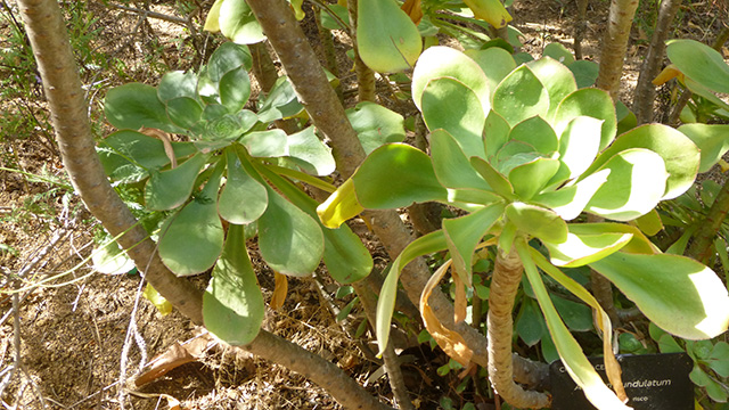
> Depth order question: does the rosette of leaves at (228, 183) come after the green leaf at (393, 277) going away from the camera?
yes
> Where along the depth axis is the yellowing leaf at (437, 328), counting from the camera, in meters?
I'd estimate 0.783 m.
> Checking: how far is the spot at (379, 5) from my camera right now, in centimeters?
About 88.3 cm from the camera.
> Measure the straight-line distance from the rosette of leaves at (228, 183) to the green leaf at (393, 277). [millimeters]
I'd say 227 mm.
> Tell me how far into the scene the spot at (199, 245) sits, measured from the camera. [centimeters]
82.2 cm from the camera.
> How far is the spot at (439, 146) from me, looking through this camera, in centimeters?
It's roughly 68.7 cm from the lens.
